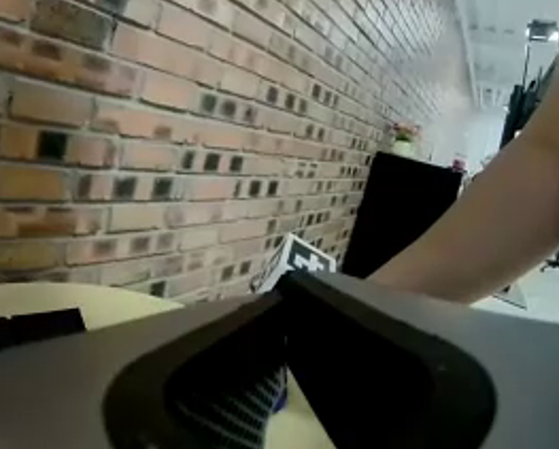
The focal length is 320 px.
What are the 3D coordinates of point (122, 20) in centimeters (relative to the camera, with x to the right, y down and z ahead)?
(-25.4, -30.1, 40.1)

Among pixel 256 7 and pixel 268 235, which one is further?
pixel 268 235

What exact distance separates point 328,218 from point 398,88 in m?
0.828

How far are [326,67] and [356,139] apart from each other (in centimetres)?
45.3

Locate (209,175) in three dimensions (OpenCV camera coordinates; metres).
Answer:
(-0.157, -0.105, 0.708)

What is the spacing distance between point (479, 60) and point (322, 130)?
4010mm

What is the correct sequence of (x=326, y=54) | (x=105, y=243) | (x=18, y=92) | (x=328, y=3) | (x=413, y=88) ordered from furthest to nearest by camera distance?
1. (x=413, y=88)
2. (x=326, y=54)
3. (x=328, y=3)
4. (x=105, y=243)
5. (x=18, y=92)

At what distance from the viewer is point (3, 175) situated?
0.381 m

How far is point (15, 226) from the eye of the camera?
426 millimetres

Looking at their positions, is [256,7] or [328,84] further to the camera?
[328,84]

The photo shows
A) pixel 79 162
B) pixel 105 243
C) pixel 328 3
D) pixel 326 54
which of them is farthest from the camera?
pixel 326 54

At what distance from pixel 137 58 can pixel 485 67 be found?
4.712m

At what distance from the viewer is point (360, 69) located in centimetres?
110.5

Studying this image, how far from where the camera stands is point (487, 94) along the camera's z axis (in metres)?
3.919

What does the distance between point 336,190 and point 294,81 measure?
60.2cm

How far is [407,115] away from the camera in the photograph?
1.826 m

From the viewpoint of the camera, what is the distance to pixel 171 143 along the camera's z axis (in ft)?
1.929

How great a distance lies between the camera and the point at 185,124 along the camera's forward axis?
0.595 m

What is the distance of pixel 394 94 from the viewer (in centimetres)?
151.6

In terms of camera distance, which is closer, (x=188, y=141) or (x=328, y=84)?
(x=188, y=141)

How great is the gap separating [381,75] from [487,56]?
349.6 cm

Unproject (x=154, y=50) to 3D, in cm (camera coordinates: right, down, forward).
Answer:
(-22.0, -28.3, 46.8)

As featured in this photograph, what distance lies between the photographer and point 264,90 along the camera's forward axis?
73.5 centimetres
